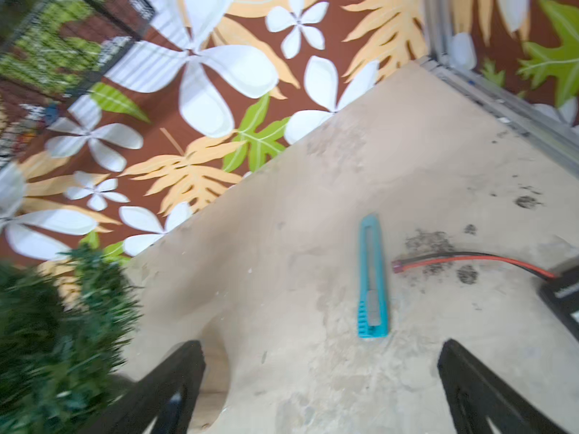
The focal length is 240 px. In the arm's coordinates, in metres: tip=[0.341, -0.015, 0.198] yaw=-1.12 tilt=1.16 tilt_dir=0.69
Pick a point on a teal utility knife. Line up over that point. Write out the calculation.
Teal utility knife: at (372, 311)
Where the gripper would land: (416, 387)
Error right in the image ≈ -0.029 m
Error up in the image ≈ 0.064 m
Image right, in the arm's axes = (cos(yaw), sin(yaw)) = (cos(-1.12), sin(-1.12)) = (0.436, -0.900)
Image up, in the arm's axes = (-sin(yaw), cos(yaw)) = (0.900, 0.436)
Move = error right × image right + error up × image up = -0.029 × (0.436, -0.900) + 0.064 × (0.900, 0.436) = (0.045, 0.054) m
New position = tip + move = (0.341, -0.015) + (0.045, 0.054) = (0.386, 0.039) m
Distance to move = √(0.045² + 0.054²) = 0.070 m
Lined up already (within 0.02 m)? 0.070 ≥ 0.02, so no
